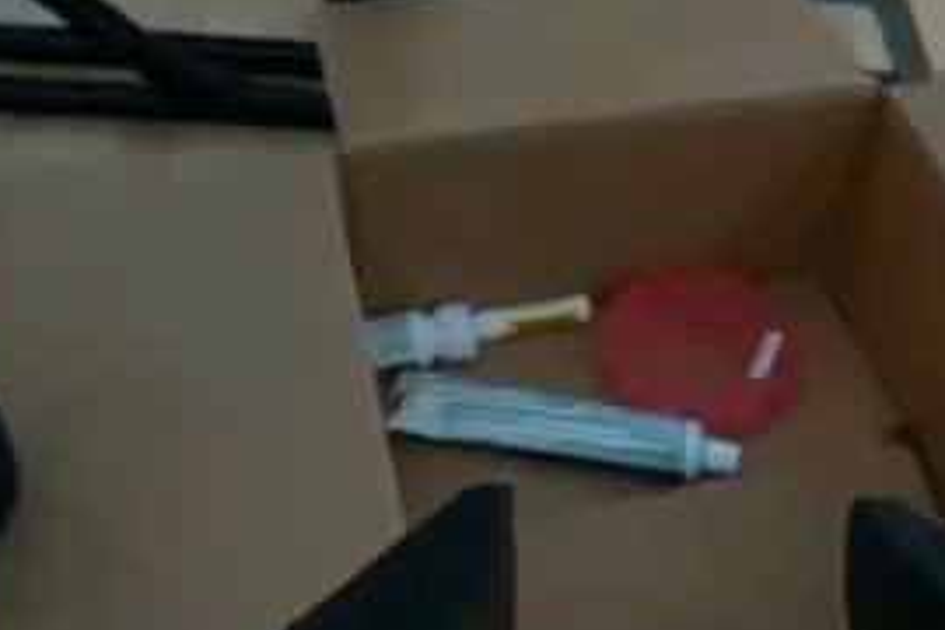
<question>Splitting the image with a vertical line between the red round disc and the small white bottle at (421, 337), is the small white bottle at (421, 337) in the right or left part?</question>
<answer>left</answer>
<question>Suppose the red round disc is moved to where the small white bottle at (421, 337) now sits. Which way does it go in the image, right or left?</question>
<answer>left</answer>
